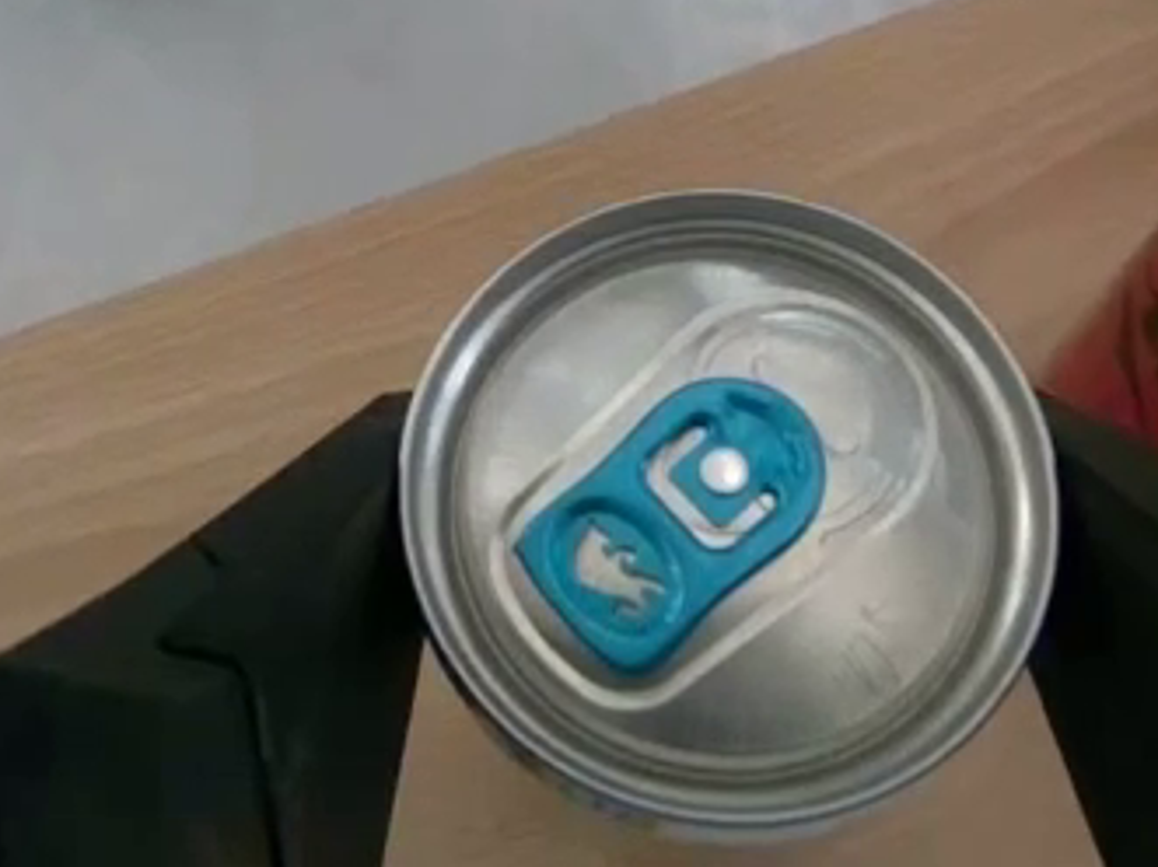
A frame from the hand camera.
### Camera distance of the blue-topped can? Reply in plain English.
Close to 8.9 cm.

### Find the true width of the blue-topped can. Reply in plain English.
That'd be about 5.0 cm.

